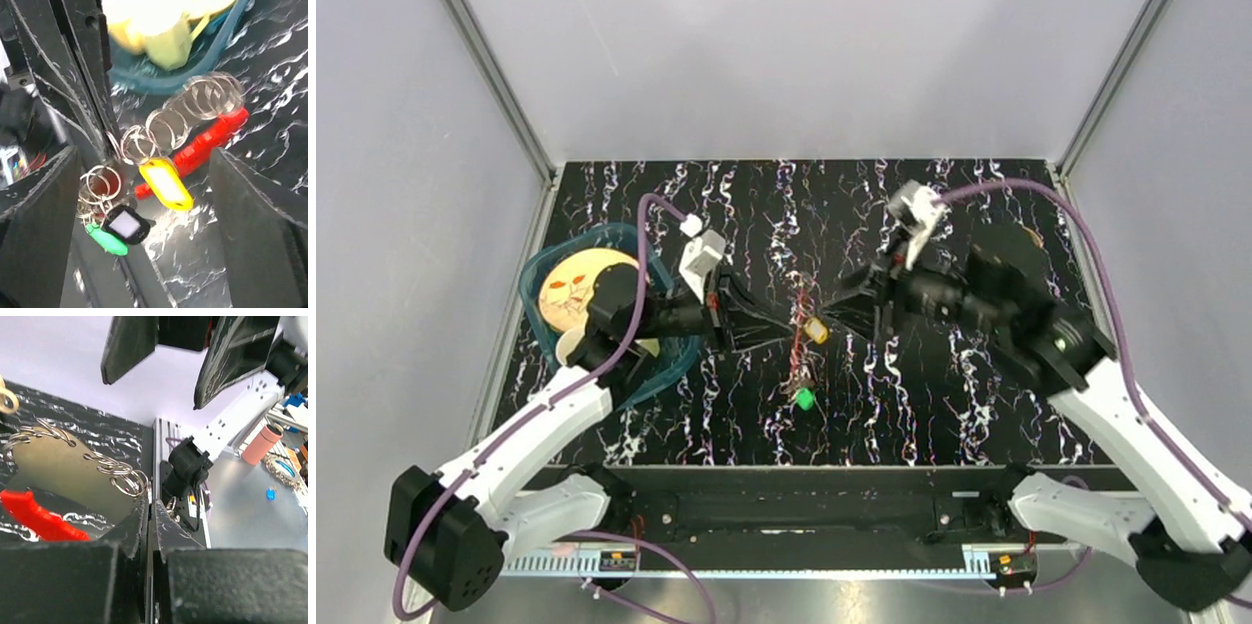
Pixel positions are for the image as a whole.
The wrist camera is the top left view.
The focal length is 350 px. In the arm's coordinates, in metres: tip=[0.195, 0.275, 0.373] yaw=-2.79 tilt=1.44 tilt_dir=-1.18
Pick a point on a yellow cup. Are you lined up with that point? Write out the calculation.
Yellow cup: pixel (168, 34)
Going straight down, the gripper lands at: (186, 203)
Error right in the image ≈ -0.045 m
Error up in the image ≈ 0.306 m
Image right, in the arm's axes = (cos(yaw), sin(yaw)) = (cos(-2.79), sin(-2.79)) = (-0.939, -0.344)
Image up, in the arm's axes = (-sin(yaw), cos(yaw)) = (0.344, -0.939)
Move = error right * image right + error up * image up = -0.045 * (-0.939, -0.344) + 0.306 * (0.344, -0.939) = (0.148, -0.272) m
Goal = tip + move = (0.195, 0.275) + (0.148, -0.272) = (0.343, 0.003) m
Length of the move = sqrt(0.148^2 + (-0.272)^2) = 0.310 m
Lined up (within 0.02 m)? 0.310 >= 0.02, so no
